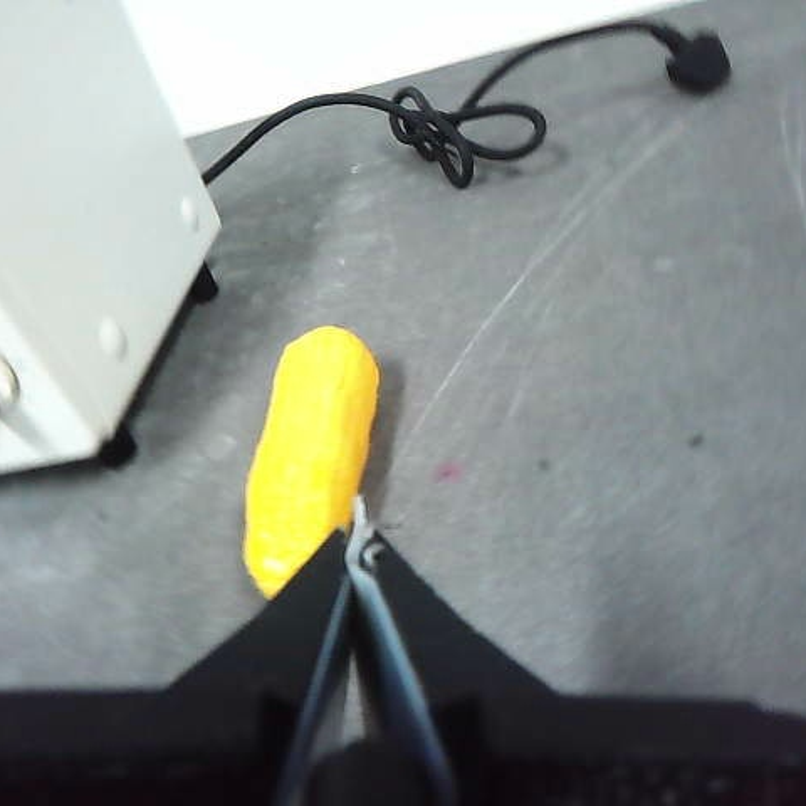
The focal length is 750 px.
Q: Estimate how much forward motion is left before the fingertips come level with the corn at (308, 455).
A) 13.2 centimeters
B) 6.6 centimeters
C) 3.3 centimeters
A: A
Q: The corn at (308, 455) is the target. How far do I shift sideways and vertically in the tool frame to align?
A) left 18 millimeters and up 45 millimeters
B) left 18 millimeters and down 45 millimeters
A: B
